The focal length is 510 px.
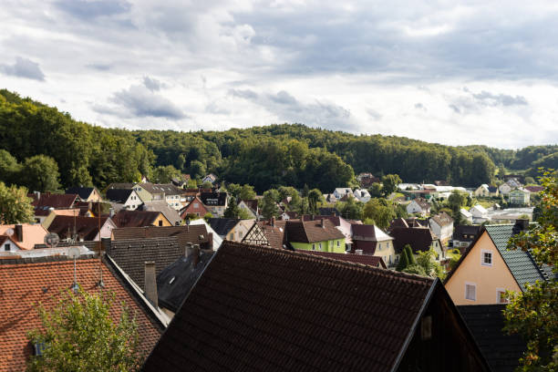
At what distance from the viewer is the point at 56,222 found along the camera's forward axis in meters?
53.5

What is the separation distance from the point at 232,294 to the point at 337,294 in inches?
120

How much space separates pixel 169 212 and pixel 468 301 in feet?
170

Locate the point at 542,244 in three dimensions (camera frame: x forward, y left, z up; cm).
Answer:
(872, -453, -101)

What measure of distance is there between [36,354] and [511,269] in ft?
50.9

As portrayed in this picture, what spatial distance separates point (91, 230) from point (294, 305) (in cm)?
4168

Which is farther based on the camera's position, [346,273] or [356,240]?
[356,240]

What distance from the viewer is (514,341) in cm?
1268

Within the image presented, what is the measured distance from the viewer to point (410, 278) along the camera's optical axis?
9016 millimetres

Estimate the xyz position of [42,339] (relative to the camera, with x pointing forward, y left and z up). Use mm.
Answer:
(10141, 4735, -3075)

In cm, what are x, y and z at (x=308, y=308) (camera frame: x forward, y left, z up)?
(1000, -58, -242)

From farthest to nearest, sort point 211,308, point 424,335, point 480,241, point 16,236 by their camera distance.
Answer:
point 16,236 > point 480,241 > point 211,308 > point 424,335

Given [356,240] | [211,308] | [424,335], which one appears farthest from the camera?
[356,240]

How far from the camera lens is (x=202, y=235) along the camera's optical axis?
4003cm

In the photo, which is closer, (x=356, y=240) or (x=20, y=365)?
(x=20, y=365)

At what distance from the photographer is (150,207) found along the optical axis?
67.8 m

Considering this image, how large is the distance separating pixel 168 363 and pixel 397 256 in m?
57.0

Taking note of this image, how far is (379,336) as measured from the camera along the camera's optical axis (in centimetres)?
861

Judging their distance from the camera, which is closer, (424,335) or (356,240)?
(424,335)

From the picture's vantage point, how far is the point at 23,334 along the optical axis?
12703 millimetres

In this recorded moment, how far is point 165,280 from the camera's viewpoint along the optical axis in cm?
2394

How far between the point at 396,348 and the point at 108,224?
44.9 meters

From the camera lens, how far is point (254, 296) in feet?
36.8
